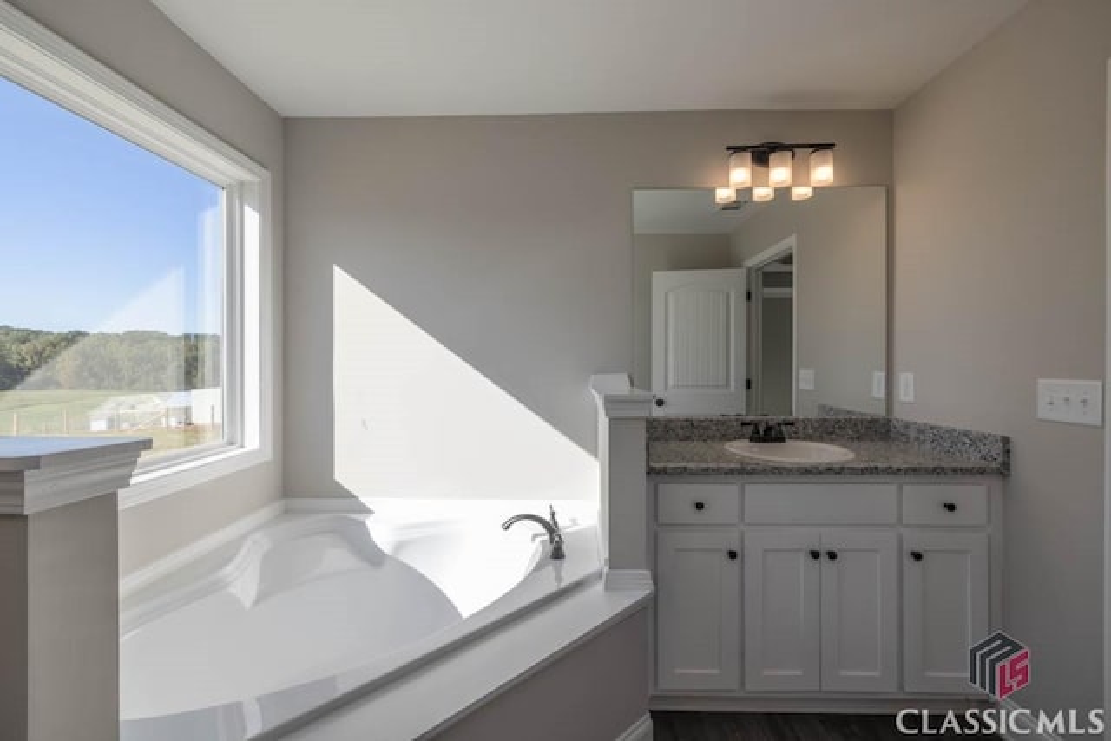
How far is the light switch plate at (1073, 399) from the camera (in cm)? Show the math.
Edge pixels: (1036, 402), (1102, 402)
True size ~ 19.6 cm
Size in the image = 1102 - 1036 = 66 px
Focal length ~ 550 px
Depth = focal length * true size / size in the image = 550 * 19.6 / 66 = 163.3 cm
